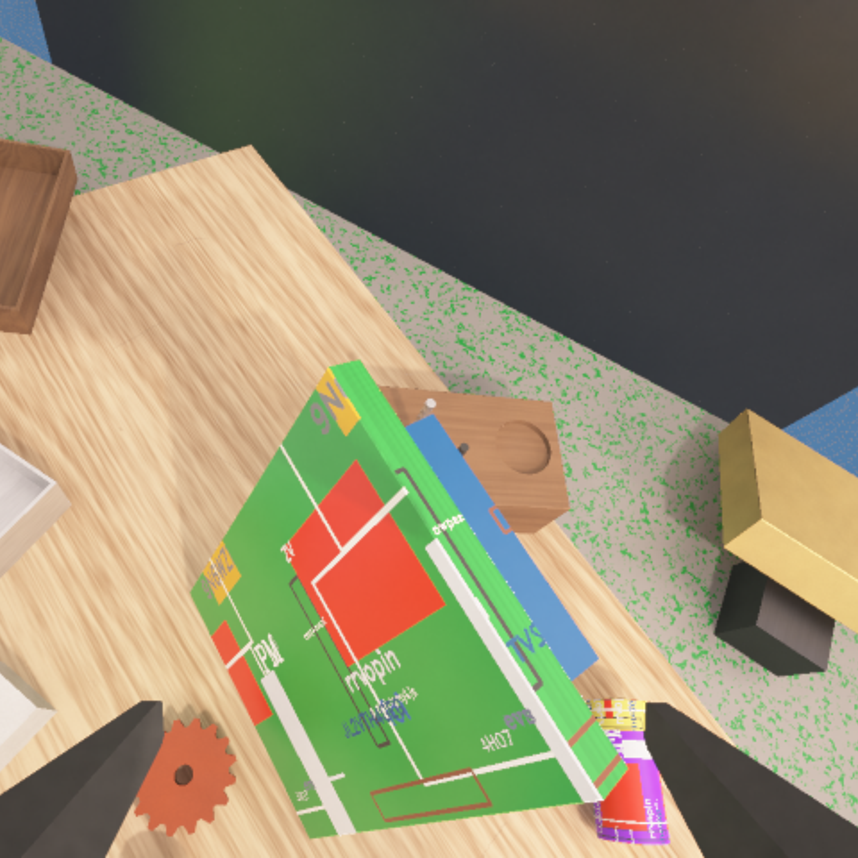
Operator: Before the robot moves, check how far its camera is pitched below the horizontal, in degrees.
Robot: 58°
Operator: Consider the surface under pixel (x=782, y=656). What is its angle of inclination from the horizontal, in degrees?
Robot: 90°
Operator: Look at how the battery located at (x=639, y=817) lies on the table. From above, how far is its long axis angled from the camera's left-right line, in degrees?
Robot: 90°
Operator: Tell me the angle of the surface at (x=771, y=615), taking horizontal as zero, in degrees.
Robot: 0°
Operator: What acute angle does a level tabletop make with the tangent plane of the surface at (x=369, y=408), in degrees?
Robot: 16°
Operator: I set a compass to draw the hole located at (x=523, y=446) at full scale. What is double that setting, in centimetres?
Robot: 3 cm
